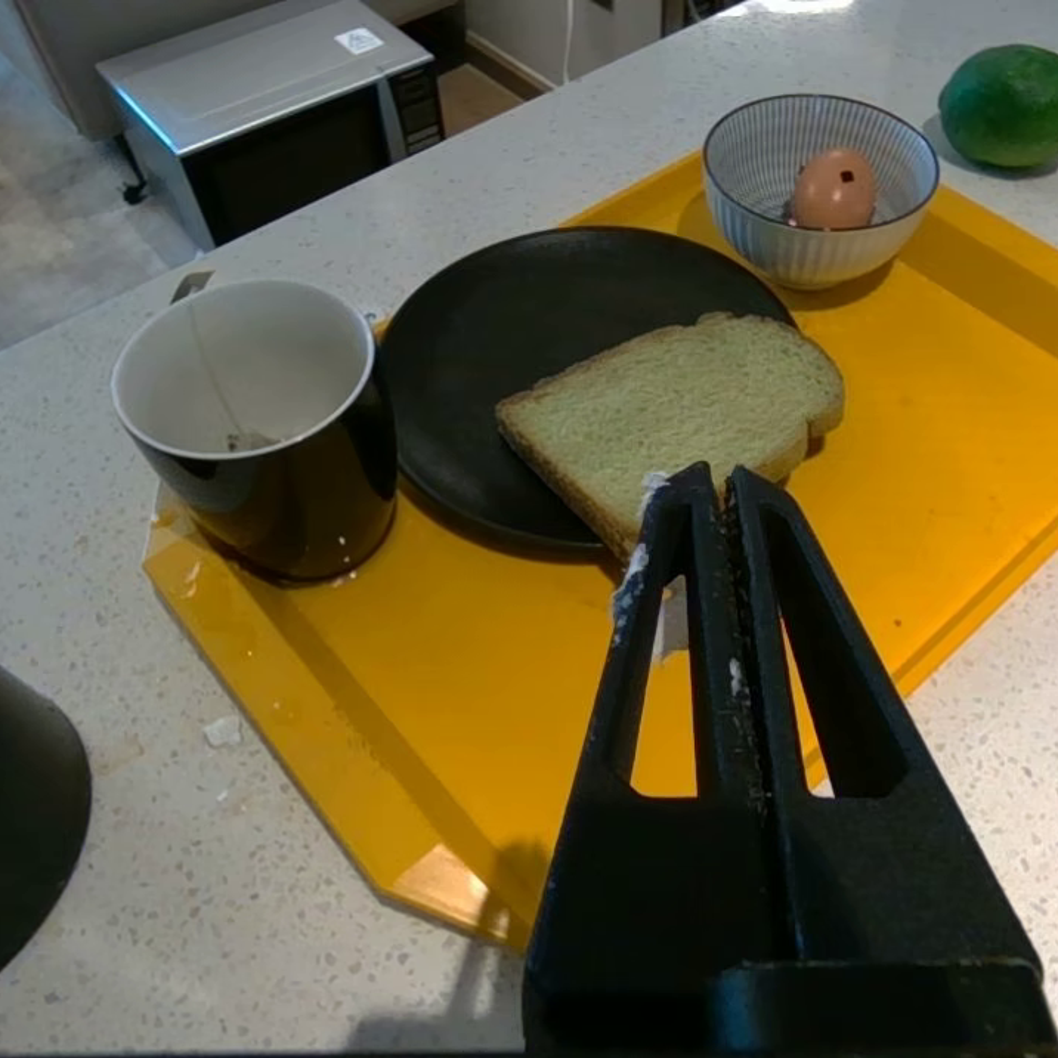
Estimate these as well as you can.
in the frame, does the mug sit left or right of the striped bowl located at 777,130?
left
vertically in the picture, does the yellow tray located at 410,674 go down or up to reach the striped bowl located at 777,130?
up
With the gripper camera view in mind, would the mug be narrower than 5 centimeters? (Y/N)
N
